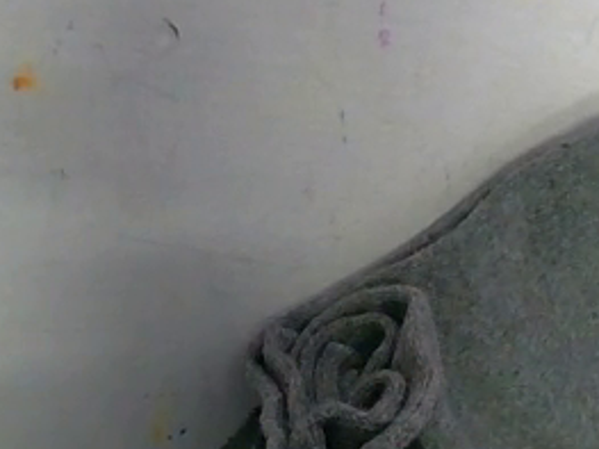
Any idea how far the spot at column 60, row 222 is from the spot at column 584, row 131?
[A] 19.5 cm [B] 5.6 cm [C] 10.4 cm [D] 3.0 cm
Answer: C
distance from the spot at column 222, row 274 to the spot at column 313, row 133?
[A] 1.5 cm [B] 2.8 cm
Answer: B
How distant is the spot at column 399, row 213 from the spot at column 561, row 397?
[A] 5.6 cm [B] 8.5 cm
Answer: A
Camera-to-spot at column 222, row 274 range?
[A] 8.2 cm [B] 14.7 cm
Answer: B
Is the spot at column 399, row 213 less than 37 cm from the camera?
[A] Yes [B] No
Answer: A
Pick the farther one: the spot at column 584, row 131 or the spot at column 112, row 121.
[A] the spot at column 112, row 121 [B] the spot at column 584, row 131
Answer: B
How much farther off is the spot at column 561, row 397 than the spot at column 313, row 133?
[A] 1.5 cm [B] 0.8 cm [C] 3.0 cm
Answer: C
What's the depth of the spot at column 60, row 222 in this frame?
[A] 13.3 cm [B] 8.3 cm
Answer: A
